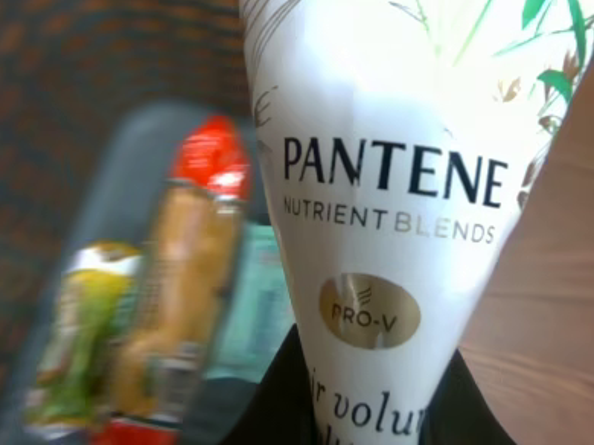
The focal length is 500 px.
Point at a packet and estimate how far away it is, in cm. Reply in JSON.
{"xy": [162, 360], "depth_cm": 36.4}
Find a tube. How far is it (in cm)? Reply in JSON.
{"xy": [425, 2], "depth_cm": 6.3}
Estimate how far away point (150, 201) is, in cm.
45.4
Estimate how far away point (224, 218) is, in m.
0.415
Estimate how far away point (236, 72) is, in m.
0.421
